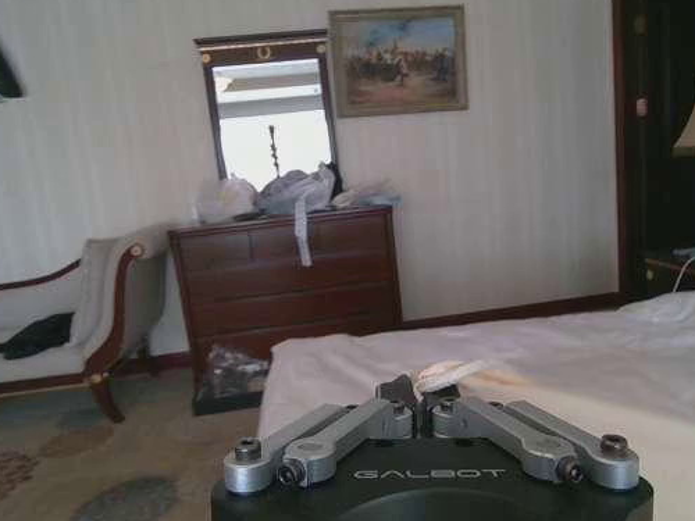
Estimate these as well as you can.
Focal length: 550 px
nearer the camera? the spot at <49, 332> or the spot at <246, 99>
spot at <49, 332>
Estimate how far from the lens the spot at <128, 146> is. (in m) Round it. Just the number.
3.3
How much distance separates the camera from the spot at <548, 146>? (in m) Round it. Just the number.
3.5
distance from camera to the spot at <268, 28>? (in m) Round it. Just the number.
3.2
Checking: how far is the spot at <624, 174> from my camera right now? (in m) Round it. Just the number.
3.4
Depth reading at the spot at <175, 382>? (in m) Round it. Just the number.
3.2
